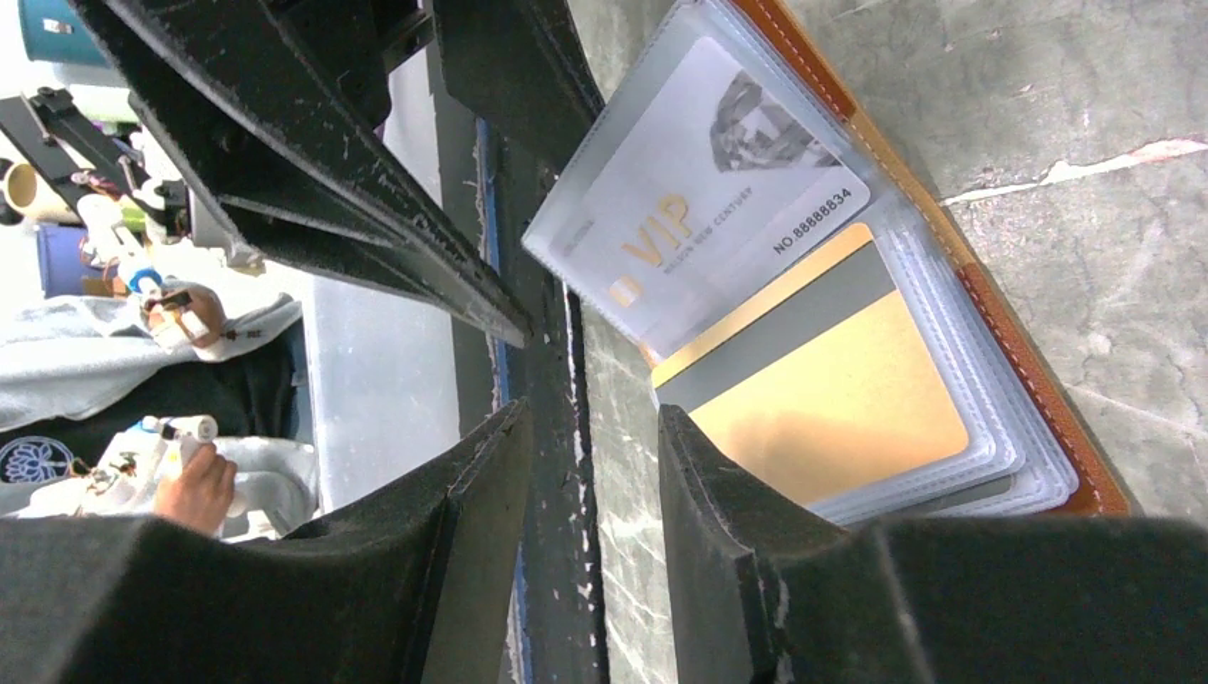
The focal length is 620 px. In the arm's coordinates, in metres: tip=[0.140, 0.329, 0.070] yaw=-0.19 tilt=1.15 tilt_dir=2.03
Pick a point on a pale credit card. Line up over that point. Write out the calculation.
Pale credit card: pixel (718, 195)
Spot straight below the gripper: (718, 400)
Gap right in the picture ≈ 0.010 m
Gap up in the picture ≈ 0.055 m
Picture right, in the arm's axes = (cos(yaw), sin(yaw)) = (cos(-0.19), sin(-0.19)) = (0.982, -0.189)
Picture up, in the arm's axes = (-sin(yaw), cos(yaw)) = (0.189, 0.982)
Move = gap right × picture right + gap up × picture up = 0.010 × (0.982, -0.189) + 0.055 × (0.189, 0.982) = (0.020, 0.052) m
Goal = tip + move = (0.140, 0.329) + (0.020, 0.052) = (0.160, 0.381) m
Distance to move = √(0.020² + 0.052²) = 0.056 m
Already lined up (within 0.02 m)? 0.056 ≥ 0.02, so no
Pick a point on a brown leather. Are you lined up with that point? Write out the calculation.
Brown leather: pixel (1100, 499)
Spot straight below the gripper: (718, 400)
Gap right in the picture ≈ 0.085 m
Gap up in the picture ≈ -0.009 m
Picture right, in the arm's axes = (cos(yaw), sin(yaw)) = (cos(-0.19), sin(-0.19)) = (0.982, -0.189)
Picture up, in the arm's axes = (-sin(yaw), cos(yaw)) = (0.189, 0.982)
Move = gap right × picture right + gap up × picture up = 0.085 × (0.982, -0.189) + (-0.009) × (0.189, 0.982) = (0.082, -0.025) m
Goal = tip + move = (0.140, 0.329) + (0.082, -0.025) = (0.222, 0.304) m
Distance to move = √(0.082² + (-0.025)²) = 0.086 m
Lined up (within 0.02 m)? 0.086 ≥ 0.02, so no
